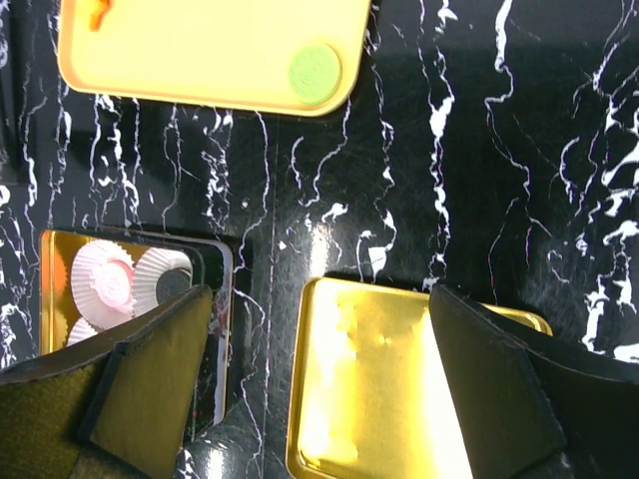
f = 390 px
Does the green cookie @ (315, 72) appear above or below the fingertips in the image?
In the image, the green cookie @ (315, 72) is above the fingertips.
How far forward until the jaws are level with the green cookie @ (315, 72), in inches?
The green cookie @ (315, 72): 8.1 in.
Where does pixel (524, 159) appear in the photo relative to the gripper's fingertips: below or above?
In the photo, pixel (524, 159) is above the gripper's fingertips.
